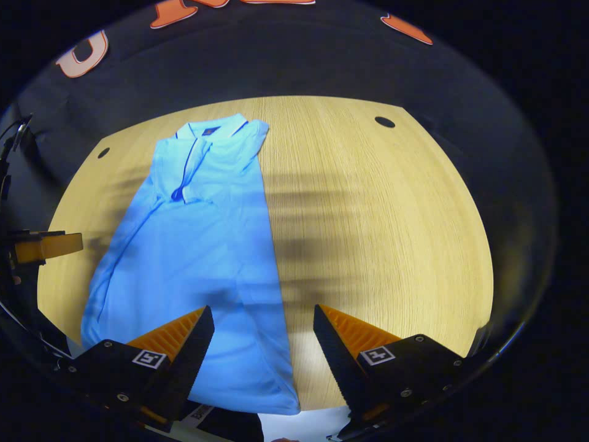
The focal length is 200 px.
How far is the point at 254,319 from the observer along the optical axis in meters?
0.191

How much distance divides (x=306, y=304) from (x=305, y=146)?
0.969 ft

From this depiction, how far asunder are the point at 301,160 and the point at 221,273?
237 mm

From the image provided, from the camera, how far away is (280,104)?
44.3 centimetres

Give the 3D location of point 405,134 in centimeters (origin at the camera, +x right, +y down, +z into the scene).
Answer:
(29.1, -24.0, 39.3)

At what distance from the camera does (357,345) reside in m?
0.083

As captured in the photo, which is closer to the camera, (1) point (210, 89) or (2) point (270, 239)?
(2) point (270, 239)

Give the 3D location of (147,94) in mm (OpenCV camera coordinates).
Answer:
(-402, -439, 339)

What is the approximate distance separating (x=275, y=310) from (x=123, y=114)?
761 millimetres

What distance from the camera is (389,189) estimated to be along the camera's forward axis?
29.5 centimetres

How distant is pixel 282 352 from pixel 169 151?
45.6cm

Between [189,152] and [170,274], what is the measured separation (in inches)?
10.07

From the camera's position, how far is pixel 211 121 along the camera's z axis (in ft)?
1.276

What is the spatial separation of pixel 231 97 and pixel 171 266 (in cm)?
54.0

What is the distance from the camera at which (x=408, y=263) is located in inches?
9.13

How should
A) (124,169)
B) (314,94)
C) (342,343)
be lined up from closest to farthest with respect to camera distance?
(342,343) → (124,169) → (314,94)

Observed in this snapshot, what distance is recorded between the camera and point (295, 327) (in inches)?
7.47

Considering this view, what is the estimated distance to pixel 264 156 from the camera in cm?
32.6

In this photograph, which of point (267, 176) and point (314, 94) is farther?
point (314, 94)

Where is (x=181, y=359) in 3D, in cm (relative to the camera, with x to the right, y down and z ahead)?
(-5.2, 7.9, 6.2)

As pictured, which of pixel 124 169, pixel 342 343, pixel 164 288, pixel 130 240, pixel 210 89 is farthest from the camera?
pixel 210 89

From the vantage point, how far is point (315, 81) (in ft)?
1.368

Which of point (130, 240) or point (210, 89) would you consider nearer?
point (130, 240)
